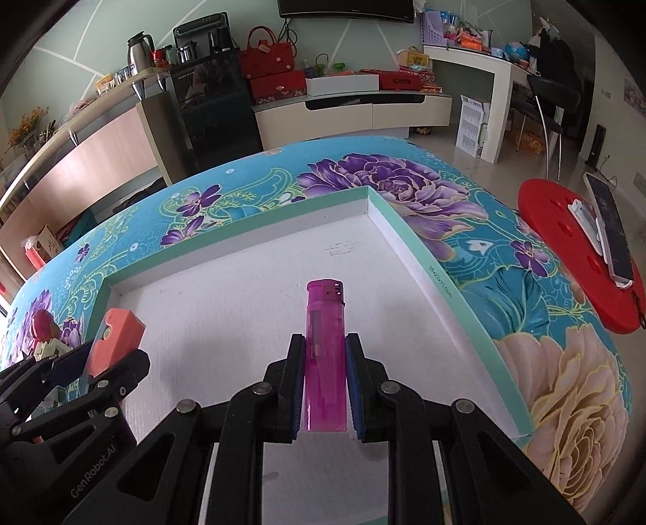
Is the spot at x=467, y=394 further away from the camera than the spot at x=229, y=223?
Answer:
No.
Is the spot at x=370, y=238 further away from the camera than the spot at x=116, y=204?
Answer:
No.
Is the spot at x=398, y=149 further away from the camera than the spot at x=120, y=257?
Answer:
Yes.
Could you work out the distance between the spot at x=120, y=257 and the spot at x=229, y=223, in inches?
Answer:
7.6 in.
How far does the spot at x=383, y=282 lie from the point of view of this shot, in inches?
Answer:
7.1 in.
